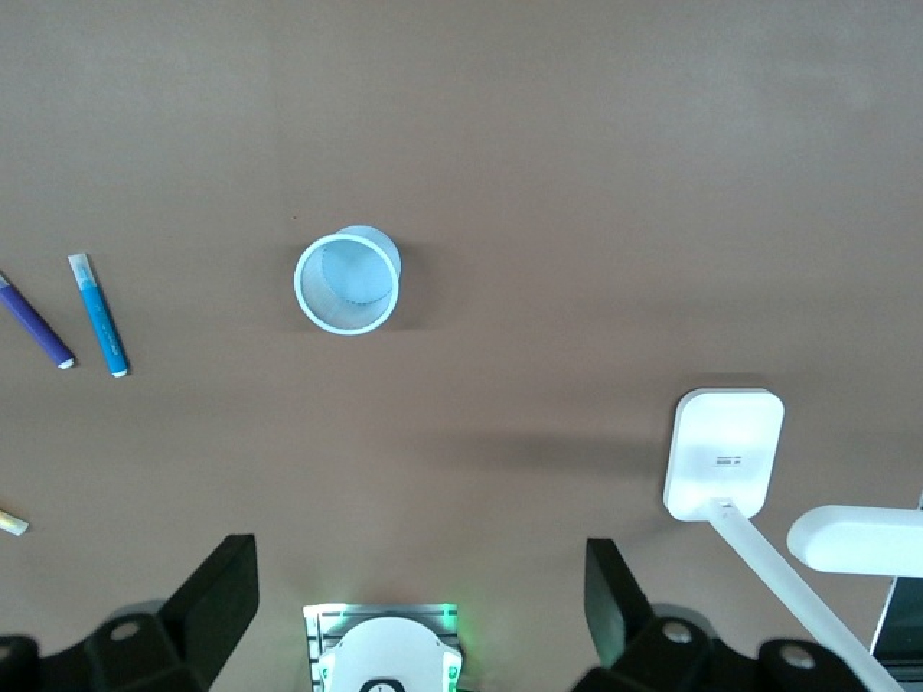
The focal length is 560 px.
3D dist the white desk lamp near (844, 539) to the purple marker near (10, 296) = 29.4 inches
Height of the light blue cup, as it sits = 3.6 inches
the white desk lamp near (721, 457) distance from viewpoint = 25.1 inches
